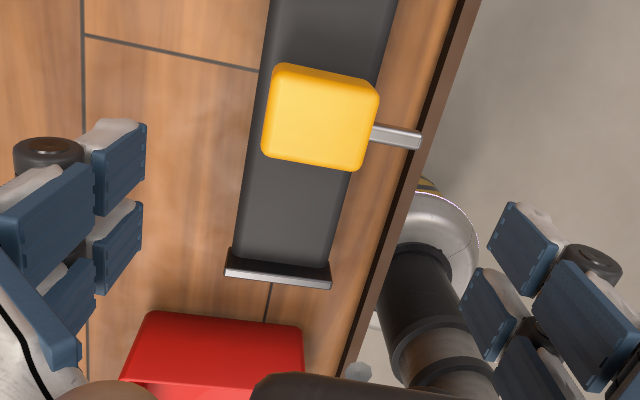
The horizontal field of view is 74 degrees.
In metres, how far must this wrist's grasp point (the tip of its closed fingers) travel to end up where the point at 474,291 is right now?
0.062

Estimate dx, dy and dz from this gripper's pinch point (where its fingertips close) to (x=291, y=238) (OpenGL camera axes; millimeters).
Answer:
(-19, -18, -143)

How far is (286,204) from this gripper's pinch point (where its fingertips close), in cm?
13.3

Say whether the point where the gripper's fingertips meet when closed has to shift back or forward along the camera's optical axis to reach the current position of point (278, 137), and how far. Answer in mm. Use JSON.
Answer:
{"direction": "forward", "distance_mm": 64}

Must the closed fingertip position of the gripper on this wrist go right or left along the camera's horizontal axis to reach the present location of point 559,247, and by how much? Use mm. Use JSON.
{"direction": "right", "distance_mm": 69}

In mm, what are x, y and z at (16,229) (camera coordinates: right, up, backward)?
(-56, -5, -79)

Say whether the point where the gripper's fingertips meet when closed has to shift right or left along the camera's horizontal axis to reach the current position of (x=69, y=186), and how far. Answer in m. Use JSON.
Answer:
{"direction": "left", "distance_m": 0.055}

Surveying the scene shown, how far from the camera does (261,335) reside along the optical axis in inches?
13.48

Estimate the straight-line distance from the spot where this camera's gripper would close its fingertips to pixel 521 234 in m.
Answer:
0.065

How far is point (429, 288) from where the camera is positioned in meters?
0.770

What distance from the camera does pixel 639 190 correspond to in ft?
4.379

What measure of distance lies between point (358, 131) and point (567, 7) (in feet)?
3.755

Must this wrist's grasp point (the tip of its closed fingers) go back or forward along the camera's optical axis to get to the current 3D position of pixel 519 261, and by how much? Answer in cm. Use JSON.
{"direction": "back", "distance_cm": 1.8}

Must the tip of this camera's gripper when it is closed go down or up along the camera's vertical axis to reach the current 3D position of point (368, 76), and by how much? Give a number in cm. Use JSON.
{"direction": "up", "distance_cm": 8.0}

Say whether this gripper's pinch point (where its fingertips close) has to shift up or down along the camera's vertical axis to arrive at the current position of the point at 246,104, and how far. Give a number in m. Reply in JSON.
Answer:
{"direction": "up", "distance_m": 0.071}

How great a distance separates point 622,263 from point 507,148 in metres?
0.653

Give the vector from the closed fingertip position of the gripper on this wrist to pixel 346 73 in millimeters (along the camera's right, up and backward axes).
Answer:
(15, 82, -97)

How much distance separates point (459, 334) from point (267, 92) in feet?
1.900

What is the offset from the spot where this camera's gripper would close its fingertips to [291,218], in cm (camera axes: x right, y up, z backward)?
(-1.9, -0.4, -13.6)

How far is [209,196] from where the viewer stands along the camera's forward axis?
0.304 m
